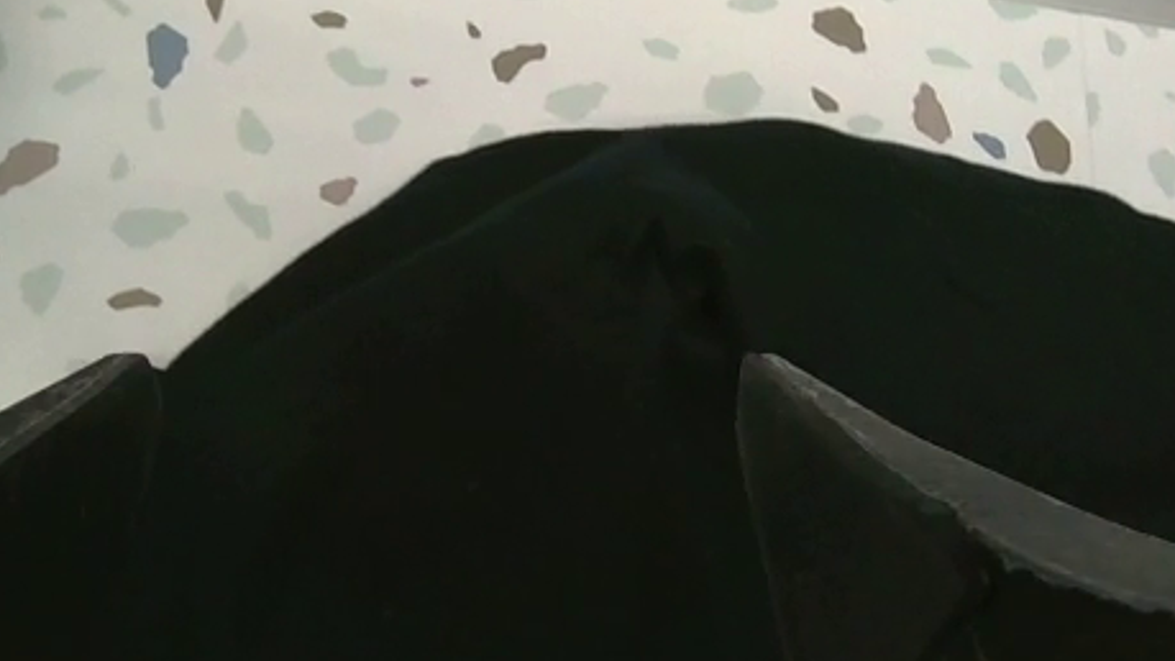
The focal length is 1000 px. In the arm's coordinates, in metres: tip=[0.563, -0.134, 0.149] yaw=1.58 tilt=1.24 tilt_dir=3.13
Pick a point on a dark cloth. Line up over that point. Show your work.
Dark cloth: at (449, 577)
Where the gripper would land: (424, 484)
Offset right in the picture ≈ 0.007 m
Offset up in the picture ≈ -0.022 m
Picture right, in the arm's axes = (cos(yaw), sin(yaw)) = (cos(1.58), sin(1.58)) = (-0.009, 1.000)
Picture up, in the arm's axes = (-sin(yaw), cos(yaw)) = (-1.000, -0.009)
Move = offset right × picture right + offset up × picture up = 0.007 × (-0.009, 1.000) + (-0.022) × (-1.000, -0.009) = (0.022, 0.007) m
Target = tip + move = (0.563, -0.134) + (0.022, 0.007) = (0.585, -0.127) m
Distance to move = √(0.022² + 0.007²) = 0.023 m
Already lined up (within 0.02 m)? 0.023 ≥ 0.02, so no
